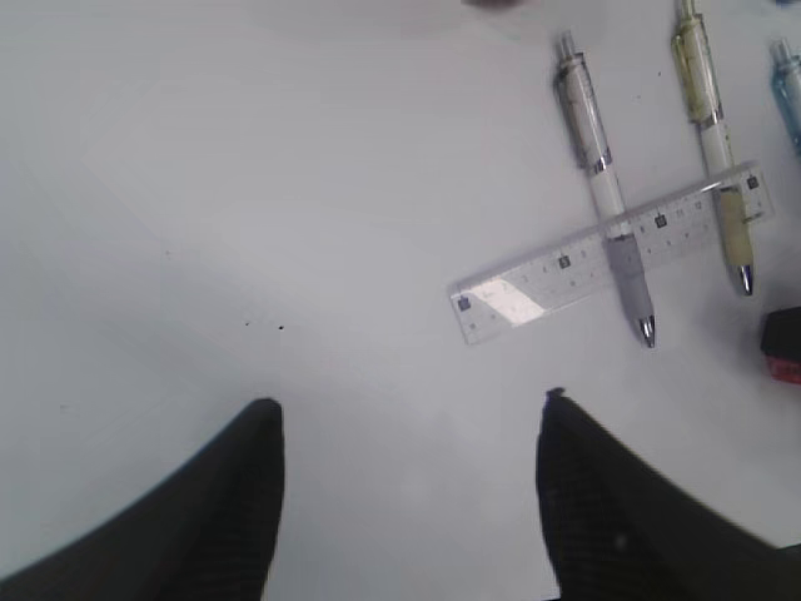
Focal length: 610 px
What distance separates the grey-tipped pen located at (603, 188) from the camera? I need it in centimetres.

27.7

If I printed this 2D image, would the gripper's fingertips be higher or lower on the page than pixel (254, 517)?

higher

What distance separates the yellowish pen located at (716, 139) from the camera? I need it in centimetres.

29.5

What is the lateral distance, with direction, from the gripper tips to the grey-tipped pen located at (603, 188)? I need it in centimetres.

right by 8.7

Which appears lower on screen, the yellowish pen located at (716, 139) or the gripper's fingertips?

the gripper's fingertips

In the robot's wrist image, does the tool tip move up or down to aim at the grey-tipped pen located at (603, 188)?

up

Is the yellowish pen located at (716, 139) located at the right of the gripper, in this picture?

yep

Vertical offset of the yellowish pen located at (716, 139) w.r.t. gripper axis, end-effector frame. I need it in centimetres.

up by 2.9

